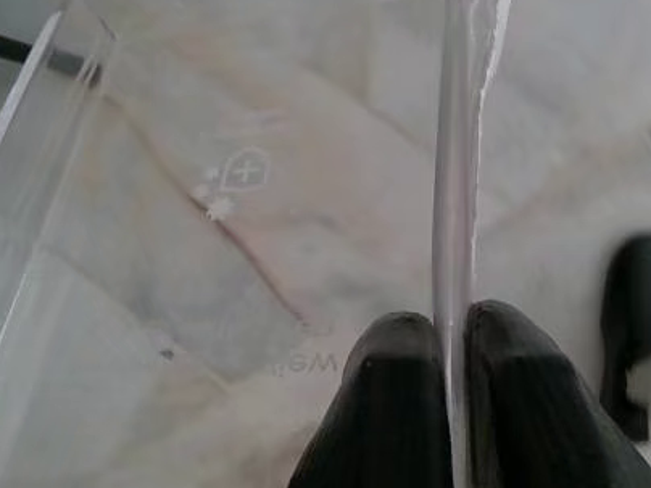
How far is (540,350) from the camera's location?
74 millimetres

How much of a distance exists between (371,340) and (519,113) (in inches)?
23.89

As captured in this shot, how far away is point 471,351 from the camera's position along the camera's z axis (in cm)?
8.4

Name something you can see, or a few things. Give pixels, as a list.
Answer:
- clear plastic container (218, 189)

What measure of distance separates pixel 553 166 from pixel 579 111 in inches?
2.45

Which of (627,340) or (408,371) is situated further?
(627,340)

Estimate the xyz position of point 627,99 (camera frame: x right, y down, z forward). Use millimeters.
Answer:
(301, -146, 624)

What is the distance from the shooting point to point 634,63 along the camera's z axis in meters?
0.630

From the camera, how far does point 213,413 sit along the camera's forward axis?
661 mm

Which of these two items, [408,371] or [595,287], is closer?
[408,371]

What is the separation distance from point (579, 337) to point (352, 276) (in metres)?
0.226

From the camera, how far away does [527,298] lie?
1.997 ft

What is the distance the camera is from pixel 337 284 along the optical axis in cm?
62.3

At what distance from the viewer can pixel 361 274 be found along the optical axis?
0.622m

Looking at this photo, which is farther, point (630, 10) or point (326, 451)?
point (630, 10)

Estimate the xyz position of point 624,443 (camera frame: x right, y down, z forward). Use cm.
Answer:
(3.1, 2.1, 6.4)

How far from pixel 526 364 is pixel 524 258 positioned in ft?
1.877

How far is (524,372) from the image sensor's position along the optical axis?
7.0 centimetres
